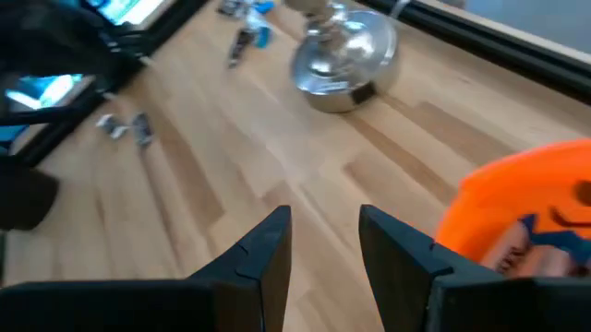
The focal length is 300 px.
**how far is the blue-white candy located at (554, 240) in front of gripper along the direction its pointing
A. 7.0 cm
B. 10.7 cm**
A. 7.0 cm

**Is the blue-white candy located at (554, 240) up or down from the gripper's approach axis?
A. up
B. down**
B. down

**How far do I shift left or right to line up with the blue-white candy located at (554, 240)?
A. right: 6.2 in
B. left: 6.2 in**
A. right: 6.2 in

